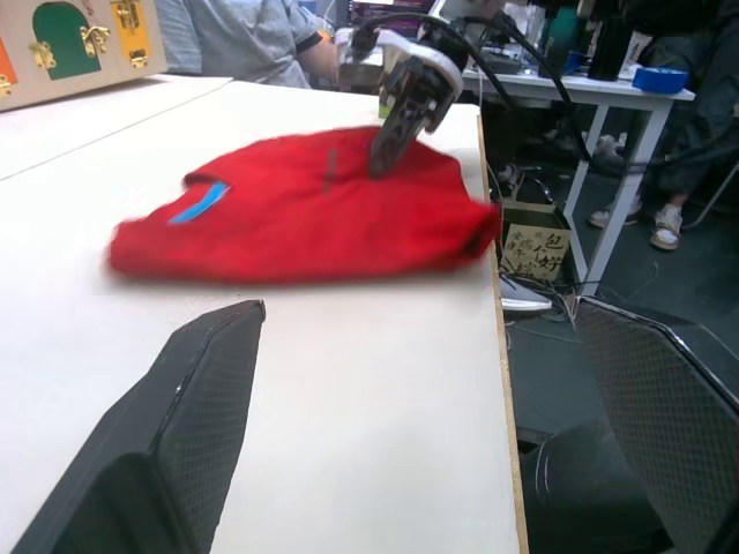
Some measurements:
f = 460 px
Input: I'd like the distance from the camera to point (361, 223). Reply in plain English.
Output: Point (361, 223) appears at a camera distance of 29.9 cm.
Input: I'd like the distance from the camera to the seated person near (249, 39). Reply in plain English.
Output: The seated person near (249, 39) appears at a camera distance of 90.6 cm.
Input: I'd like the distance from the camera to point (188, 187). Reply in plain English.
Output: Point (188, 187) appears at a camera distance of 35.3 cm.
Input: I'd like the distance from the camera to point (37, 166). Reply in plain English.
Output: Point (37, 166) appears at a camera distance of 38.9 cm.
